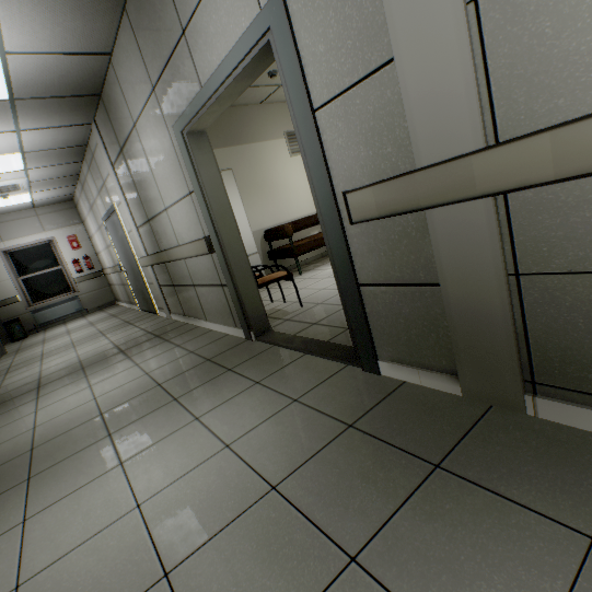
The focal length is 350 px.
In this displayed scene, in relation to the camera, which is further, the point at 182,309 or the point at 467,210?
the point at 182,309

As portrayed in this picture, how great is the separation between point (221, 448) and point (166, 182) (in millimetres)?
3117

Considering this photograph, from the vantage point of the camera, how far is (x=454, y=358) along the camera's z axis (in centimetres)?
174

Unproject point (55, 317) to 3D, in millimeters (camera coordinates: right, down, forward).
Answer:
(-6925, 634, 10047)

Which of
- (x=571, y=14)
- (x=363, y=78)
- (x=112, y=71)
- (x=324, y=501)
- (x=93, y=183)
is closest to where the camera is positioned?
(x=571, y=14)

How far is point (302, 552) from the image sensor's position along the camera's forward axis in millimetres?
1233

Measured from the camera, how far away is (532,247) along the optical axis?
131 cm

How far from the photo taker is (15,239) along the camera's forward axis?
31.5ft

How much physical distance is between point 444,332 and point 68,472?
241 cm

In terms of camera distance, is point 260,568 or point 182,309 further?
point 182,309

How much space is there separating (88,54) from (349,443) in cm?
456

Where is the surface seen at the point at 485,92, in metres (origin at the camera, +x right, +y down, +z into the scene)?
(0.67, -0.72, 1.25)

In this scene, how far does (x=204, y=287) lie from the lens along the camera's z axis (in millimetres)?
4281

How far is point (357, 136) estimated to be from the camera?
5.73 ft

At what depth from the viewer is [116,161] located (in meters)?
5.26

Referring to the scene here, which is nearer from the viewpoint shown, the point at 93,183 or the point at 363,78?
the point at 363,78

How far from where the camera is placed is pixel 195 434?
86.2 inches

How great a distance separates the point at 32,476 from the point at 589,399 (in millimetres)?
3097

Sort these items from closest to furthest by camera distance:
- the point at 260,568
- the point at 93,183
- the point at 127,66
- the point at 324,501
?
the point at 260,568, the point at 324,501, the point at 127,66, the point at 93,183

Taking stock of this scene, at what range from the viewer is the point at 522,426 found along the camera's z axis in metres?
1.50

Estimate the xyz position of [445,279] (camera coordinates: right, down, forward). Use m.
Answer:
(0.69, -0.08, 1.62)

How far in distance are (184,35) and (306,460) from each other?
3021mm

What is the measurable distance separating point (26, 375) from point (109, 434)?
12.0 ft
